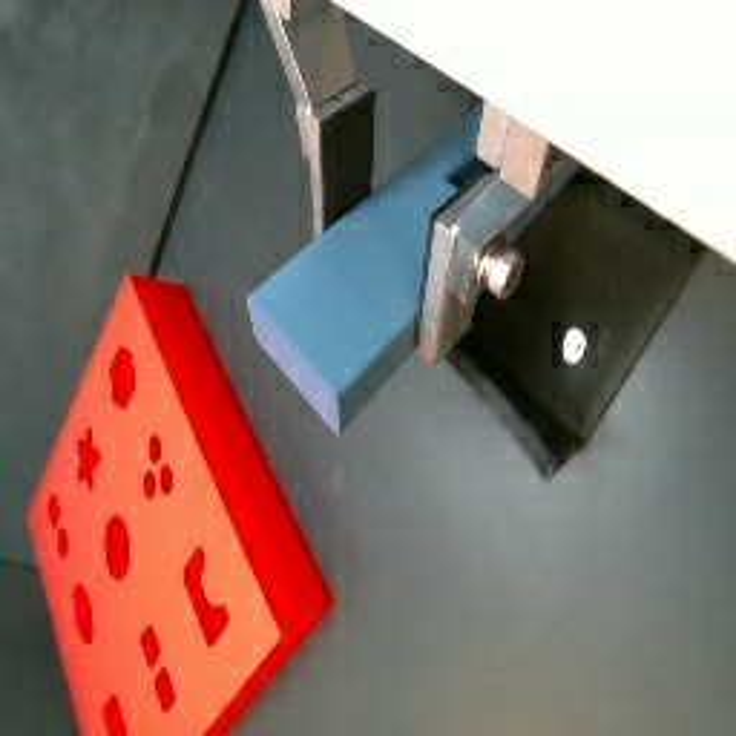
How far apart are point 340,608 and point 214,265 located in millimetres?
216

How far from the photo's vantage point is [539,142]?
0.10 meters

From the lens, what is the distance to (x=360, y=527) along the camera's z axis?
0.908ft

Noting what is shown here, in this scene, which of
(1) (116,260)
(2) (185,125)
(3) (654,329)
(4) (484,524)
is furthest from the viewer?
(1) (116,260)

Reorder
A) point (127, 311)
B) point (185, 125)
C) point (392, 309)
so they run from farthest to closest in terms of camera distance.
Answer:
1. point (185, 125)
2. point (127, 311)
3. point (392, 309)

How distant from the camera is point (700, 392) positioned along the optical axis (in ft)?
0.61

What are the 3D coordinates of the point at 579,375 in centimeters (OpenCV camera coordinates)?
(10.1, 0.1, 20.5)

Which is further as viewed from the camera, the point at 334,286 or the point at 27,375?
the point at 27,375

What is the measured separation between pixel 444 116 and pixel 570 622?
8.19 inches

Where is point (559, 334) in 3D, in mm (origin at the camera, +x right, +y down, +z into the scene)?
(94, -13, 211)

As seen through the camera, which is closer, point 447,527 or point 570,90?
point 570,90

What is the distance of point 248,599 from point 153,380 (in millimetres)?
134

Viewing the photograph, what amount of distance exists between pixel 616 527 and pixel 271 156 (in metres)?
0.28

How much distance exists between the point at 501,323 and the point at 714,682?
0.465 feet

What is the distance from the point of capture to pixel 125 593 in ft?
1.07

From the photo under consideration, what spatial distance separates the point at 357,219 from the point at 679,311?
14.3cm

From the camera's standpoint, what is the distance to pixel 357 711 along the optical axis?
275 mm

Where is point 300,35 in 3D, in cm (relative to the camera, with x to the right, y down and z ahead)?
(-1.7, -7.1, 12.7)

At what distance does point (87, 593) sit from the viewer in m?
0.36

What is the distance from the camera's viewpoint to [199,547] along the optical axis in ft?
0.94

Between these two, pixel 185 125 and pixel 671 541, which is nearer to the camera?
pixel 671 541

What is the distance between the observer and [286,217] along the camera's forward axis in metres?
0.32

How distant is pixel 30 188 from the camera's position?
14.05 inches
